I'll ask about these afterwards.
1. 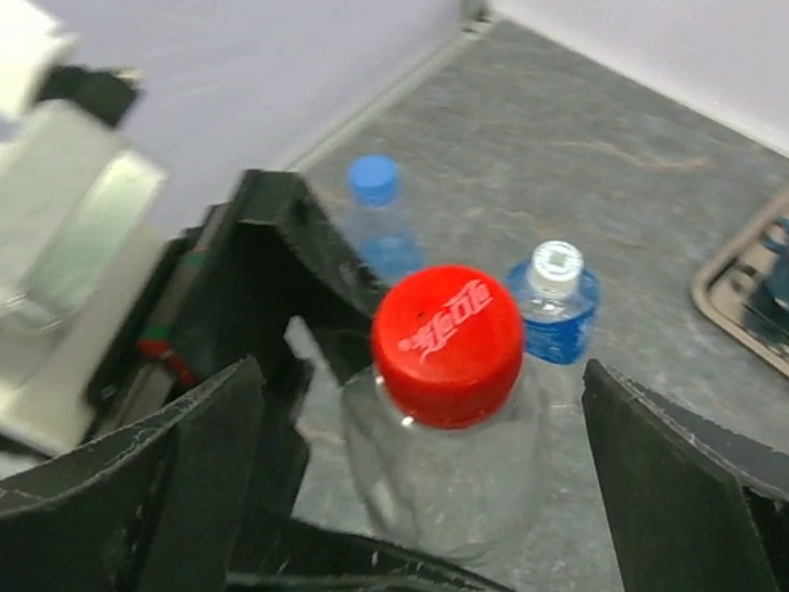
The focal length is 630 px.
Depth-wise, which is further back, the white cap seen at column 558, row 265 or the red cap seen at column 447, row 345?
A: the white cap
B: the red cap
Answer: A: the white cap
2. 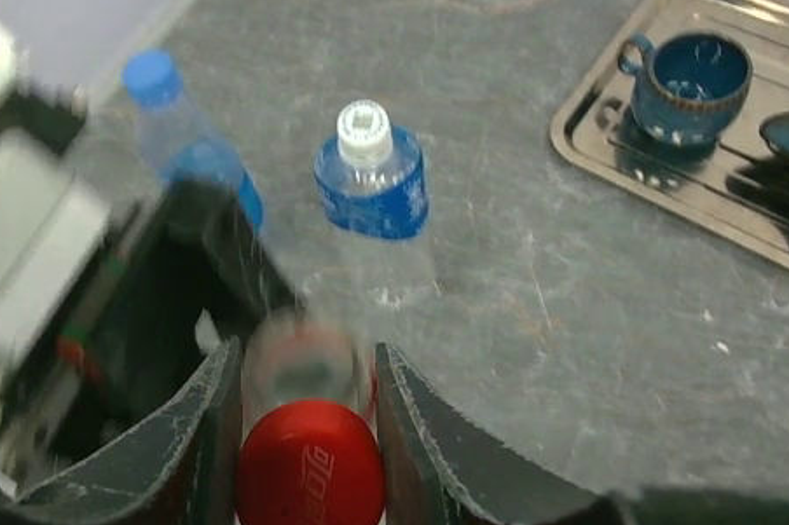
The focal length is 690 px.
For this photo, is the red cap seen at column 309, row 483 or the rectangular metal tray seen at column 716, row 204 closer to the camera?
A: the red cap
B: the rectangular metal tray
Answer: A: the red cap
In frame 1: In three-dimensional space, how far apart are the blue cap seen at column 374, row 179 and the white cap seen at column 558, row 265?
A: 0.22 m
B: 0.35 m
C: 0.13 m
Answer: C: 0.13 m
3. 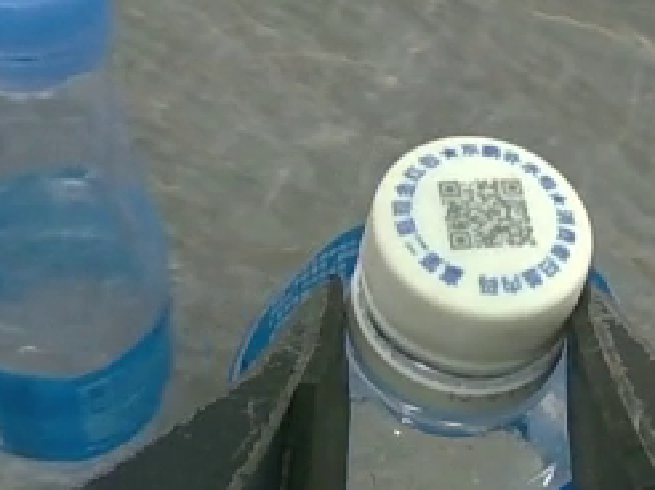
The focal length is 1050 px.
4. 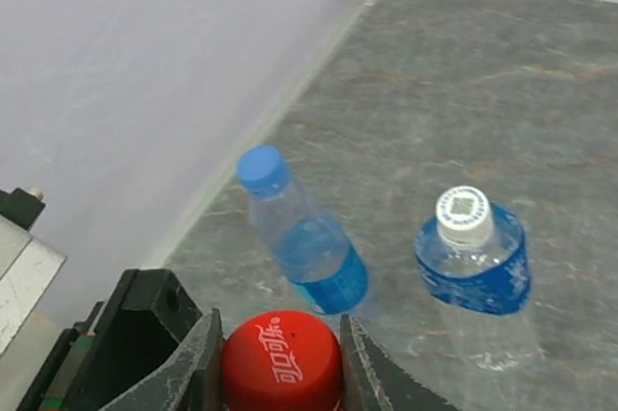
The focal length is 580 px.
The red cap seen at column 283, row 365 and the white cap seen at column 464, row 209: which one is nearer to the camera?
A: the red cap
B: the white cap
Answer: A: the red cap
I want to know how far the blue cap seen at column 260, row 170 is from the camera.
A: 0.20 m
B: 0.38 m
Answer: B: 0.38 m
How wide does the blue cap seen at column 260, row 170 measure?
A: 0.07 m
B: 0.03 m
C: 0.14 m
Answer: B: 0.03 m
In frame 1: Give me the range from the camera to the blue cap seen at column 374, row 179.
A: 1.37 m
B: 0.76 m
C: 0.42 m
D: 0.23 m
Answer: C: 0.42 m
